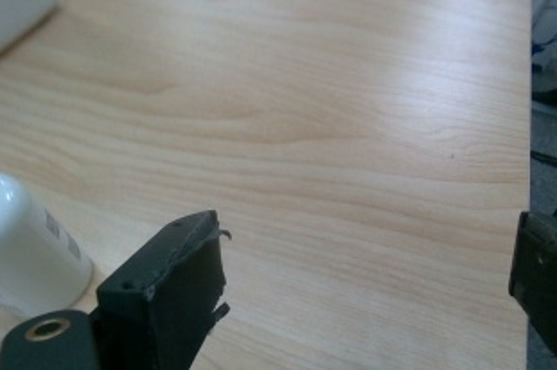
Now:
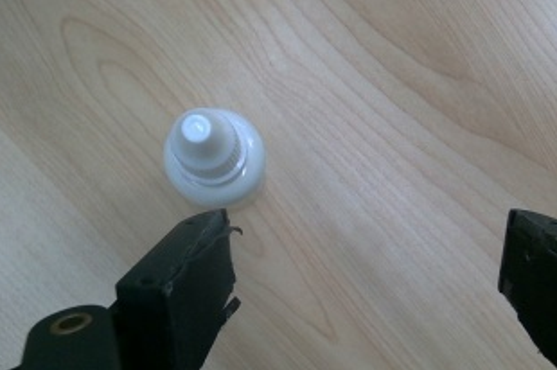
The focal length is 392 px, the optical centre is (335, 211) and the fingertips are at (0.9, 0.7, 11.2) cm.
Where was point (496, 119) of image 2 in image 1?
[298, 125]
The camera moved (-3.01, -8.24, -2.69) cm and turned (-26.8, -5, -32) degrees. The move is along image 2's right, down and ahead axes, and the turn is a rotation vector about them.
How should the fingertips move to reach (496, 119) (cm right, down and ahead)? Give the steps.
Same point in image 1: (298, 125)
Lens distortion: small
Without the rotation = (298, 125) rotated by (26.8, 5, 32) degrees = (450, -96)
Shift in y = -96 − 119 = -215 px
Pixels from centre = -96 − 211 = -307 px
Depth = (focal length × move down − pixels from centre × move ahead) / shift = (392 × (-8.24) − (-307) × (-2.69)) / (-215) = (-3230.08 − 825.83) / (-215) = -4055.91 / (-215) = 18.9 cm
Right of the camera = (x − centre x) × depth / focal length = (496 − 335) × 18.9 / 392 = 7.8 cm
Down from the camera = (y − centre y) × depth / focal length = (119 − 211) × 18.9 / 392 = -4.4 cm
Offset = (right, down, depth) − fingertips = (7.8, -4.4, 18.9) − (0.9, 0.7, 11.2) = (6.9, -5.1, 7.7) cm
Between the fingers? no
